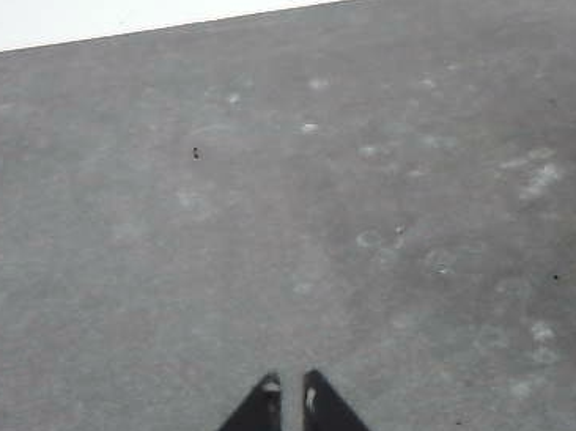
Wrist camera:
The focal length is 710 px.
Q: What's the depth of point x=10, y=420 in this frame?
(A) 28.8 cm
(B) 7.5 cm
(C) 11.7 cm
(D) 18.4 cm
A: (A)
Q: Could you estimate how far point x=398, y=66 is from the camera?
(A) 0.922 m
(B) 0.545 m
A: (B)
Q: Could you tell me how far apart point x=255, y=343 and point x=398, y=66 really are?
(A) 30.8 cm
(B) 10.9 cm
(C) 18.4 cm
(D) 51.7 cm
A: (A)
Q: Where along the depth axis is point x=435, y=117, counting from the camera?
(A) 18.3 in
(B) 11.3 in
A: (A)
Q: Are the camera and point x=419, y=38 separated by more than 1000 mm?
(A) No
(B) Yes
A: (A)
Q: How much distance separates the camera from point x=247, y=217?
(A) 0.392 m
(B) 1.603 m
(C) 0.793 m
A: (A)
